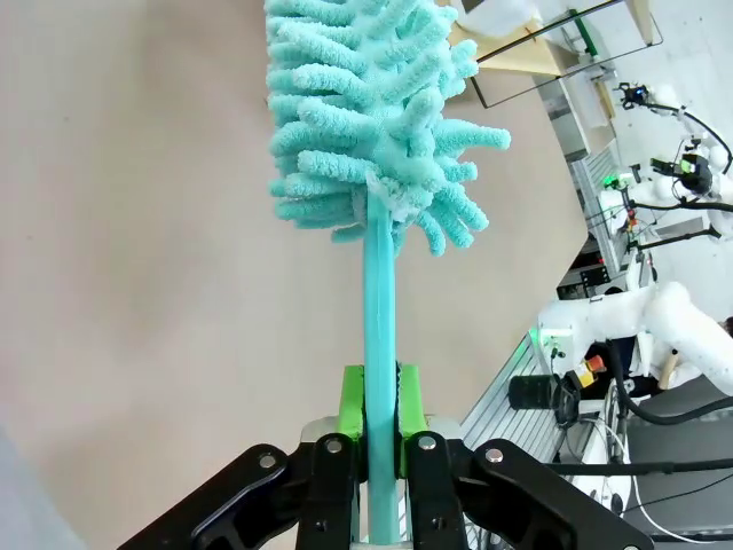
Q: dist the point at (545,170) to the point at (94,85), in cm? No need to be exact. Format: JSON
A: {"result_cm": 89}
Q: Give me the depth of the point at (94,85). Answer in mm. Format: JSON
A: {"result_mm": 260}
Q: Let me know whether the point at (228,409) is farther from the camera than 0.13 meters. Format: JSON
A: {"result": true}
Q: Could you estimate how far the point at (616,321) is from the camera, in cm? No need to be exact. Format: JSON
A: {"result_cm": 87}
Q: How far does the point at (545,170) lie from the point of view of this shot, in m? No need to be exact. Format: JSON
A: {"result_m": 0.88}
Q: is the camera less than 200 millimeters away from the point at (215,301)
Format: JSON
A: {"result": false}
